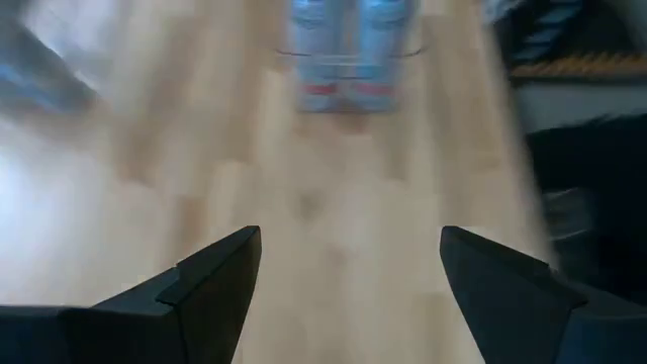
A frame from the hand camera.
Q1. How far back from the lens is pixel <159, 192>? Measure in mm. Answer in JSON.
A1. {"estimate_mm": 381}

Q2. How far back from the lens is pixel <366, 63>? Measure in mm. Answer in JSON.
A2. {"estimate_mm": 335}

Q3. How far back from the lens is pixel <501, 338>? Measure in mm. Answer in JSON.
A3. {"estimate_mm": 77}

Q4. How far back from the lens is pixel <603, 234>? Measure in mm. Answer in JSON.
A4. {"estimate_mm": 293}

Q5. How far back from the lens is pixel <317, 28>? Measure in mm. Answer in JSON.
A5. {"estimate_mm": 302}

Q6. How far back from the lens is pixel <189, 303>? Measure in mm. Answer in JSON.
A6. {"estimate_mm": 61}

